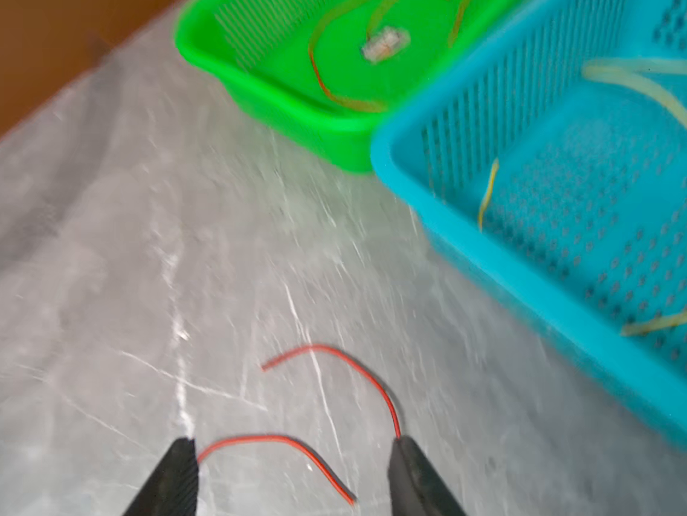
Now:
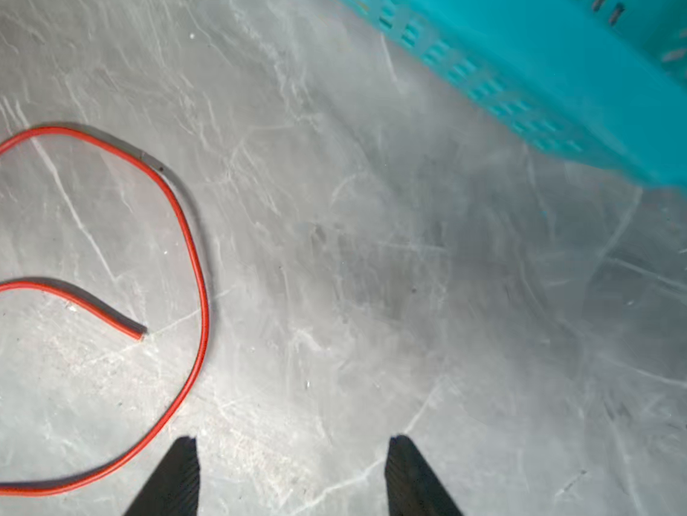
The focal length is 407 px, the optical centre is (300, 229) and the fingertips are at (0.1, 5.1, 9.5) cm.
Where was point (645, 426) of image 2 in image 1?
out of view
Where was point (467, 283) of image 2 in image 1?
out of view
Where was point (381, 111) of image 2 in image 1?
[538, 385]
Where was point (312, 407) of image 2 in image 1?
out of view
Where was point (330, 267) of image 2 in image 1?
[499, 493]
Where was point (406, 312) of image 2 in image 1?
out of view
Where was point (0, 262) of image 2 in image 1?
[273, 421]
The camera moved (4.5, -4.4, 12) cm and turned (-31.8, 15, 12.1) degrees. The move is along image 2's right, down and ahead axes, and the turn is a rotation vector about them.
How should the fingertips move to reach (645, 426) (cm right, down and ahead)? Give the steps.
In image 1: out of view, so can't triangulate
Depth ≈ 17.8 cm
Right of the camera ≈ 15.1 cm
Down from the camera ≈ 8.1 cm
Offset = (right, down, depth) - fingertips = (15.1, 8.1, 17.8) - (0.1, 5.1, 9.5) = (15.0, 3.0, 8.3) cm
Between the fingers? no
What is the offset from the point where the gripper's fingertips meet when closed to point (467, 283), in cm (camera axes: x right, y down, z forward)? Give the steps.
In image 1: out of view, so can't triangulate
Depth ≈ 17.8 cm
Right of the camera ≈ 7.3 cm
Down from the camera ≈ 2.2 cm
Offset = (right, down, depth) - fingertips = (7.3, 2.2, 17.8) - (0.1, 5.1, 9.5) = (7.2, -2.9, 8.3) cm
Between the fingers? no
